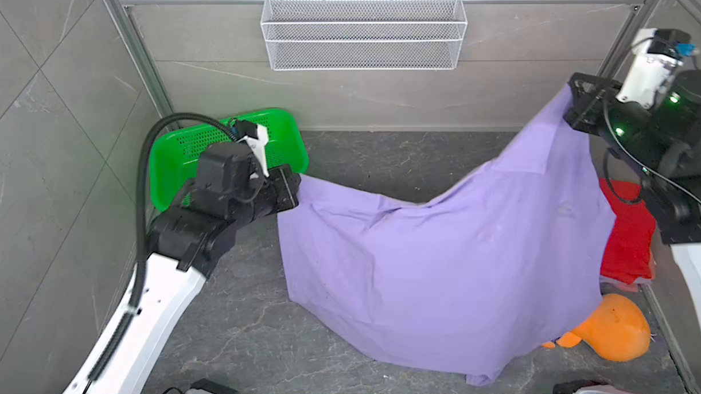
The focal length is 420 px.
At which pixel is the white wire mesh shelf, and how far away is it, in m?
(291, 37), 0.897 m
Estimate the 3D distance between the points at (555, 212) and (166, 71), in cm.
99.3
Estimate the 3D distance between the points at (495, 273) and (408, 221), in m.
0.17
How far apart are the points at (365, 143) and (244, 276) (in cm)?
49.2
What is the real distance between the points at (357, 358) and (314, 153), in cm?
56.8
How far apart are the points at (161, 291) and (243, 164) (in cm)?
17.1
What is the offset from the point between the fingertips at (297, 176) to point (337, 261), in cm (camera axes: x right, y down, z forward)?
6.7, 15.1, 2.3
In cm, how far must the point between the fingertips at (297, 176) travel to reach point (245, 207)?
17.1
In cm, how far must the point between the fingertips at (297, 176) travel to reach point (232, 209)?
19.1
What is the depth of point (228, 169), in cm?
50.9
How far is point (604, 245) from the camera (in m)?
0.69
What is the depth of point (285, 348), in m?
0.85
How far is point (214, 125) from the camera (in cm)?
57.8
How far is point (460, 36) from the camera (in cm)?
89.2
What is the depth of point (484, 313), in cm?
74.2
